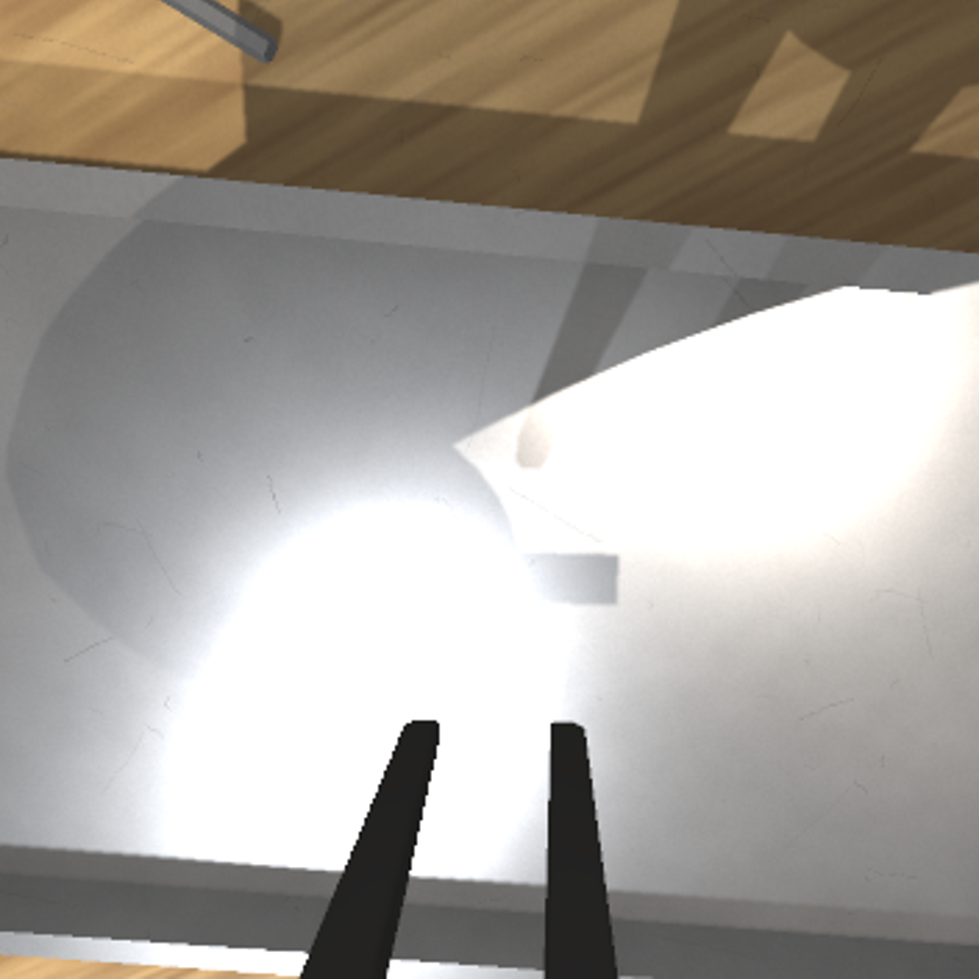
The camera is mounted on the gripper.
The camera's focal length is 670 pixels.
So if I just push forward from here, do I pass within 0.039 metres of the spot at pixel (115, 410)?
(A) No
(B) Yes
Answer:
(A)
What's the approach distance from the fingertips to the tray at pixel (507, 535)?
(A) 0.190 metres
(B) 0.043 metres
(C) 0.090 metres
(D) 0.020 metres
Answer:
(B)
so is the spot at pixel (101, 410) left of the tool tip or what
(A) No
(B) Yes
Answer:
(B)
